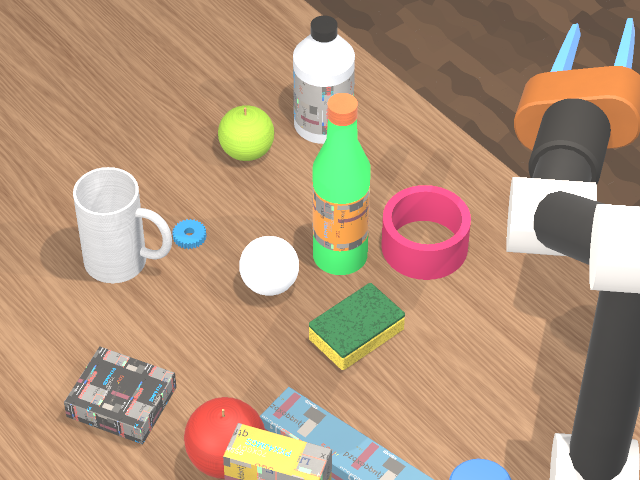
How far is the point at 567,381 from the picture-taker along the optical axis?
5.879 feet

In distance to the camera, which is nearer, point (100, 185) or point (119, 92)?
point (100, 185)

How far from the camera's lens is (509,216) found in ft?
4.989

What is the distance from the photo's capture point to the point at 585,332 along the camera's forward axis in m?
1.834

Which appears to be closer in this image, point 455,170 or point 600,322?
point 600,322

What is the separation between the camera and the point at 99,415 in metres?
1.732

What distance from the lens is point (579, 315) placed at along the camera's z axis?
1.849 m

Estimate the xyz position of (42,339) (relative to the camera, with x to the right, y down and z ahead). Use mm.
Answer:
(-291, 105, 1827)

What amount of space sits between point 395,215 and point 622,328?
1.899ft

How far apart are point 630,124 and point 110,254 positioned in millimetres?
572

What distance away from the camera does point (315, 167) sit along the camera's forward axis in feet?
5.878

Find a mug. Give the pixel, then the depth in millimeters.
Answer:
(117, 231), 1816 millimeters

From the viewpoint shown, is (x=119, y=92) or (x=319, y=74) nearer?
(x=319, y=74)

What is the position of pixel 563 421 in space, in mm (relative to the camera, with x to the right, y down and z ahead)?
(246, 184, 1759)

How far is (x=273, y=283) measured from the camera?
182.6 cm

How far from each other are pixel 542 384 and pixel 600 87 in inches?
13.39

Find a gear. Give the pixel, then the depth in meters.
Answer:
(189, 239), 1.907 meters

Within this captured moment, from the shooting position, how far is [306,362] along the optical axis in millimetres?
1807

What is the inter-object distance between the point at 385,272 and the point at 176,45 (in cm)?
43.7
